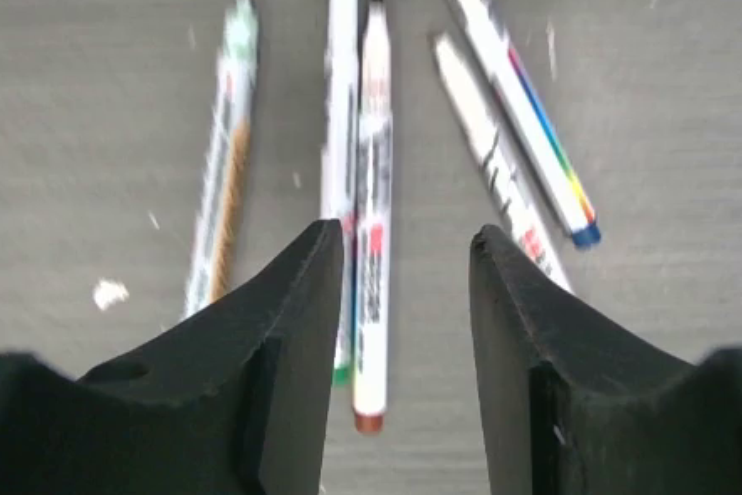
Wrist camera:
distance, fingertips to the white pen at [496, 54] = 8.5 centimeters
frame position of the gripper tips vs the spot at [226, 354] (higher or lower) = higher
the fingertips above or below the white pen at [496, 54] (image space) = below
